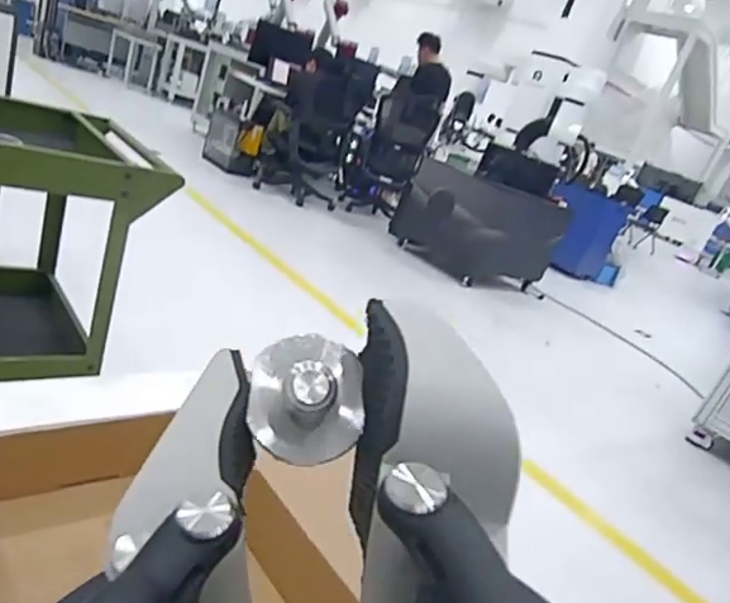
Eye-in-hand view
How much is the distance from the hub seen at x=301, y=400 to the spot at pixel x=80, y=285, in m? About 2.196 metres
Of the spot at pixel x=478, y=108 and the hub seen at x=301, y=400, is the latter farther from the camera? No
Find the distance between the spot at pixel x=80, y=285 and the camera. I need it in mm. About 2074 millimetres
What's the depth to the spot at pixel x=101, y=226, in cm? About 268.0 centimetres
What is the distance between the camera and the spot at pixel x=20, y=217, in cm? About 241.0 centimetres
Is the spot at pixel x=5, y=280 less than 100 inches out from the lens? Yes
